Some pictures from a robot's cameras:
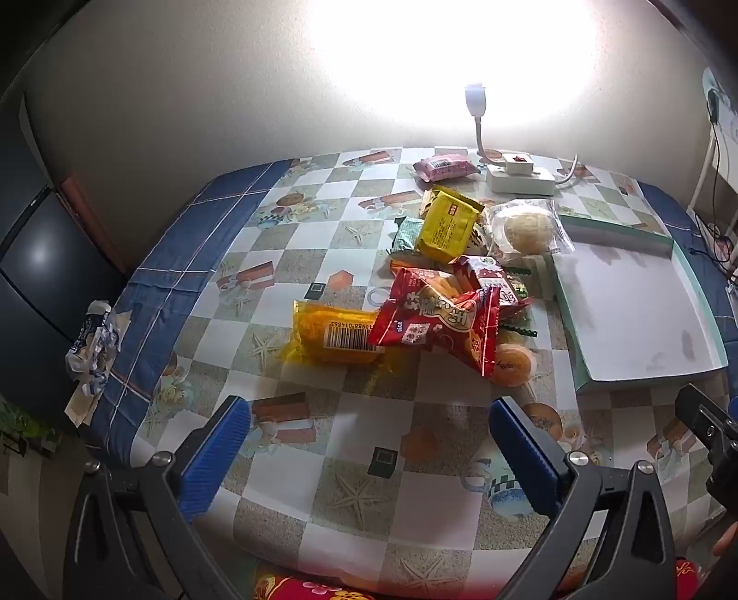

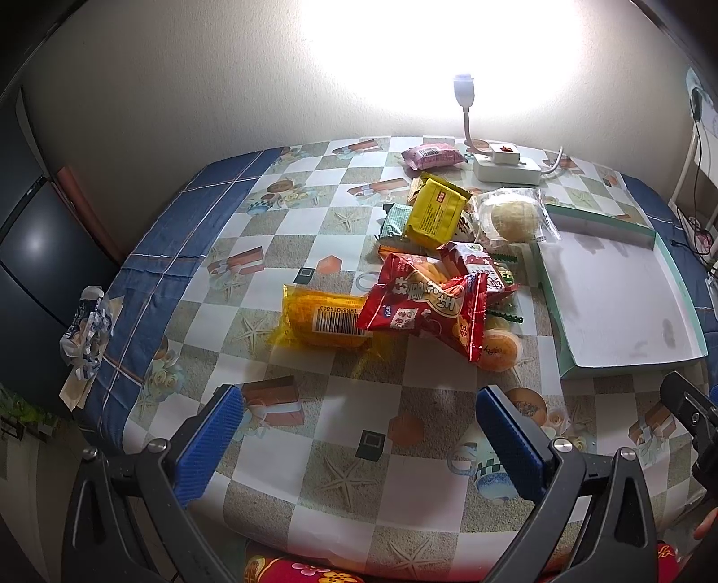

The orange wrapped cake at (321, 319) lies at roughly 23.8 centimeters from the camera.
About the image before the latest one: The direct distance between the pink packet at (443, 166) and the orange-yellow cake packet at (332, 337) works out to 33.2 centimeters.
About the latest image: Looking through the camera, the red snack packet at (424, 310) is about 18.1 centimeters away.
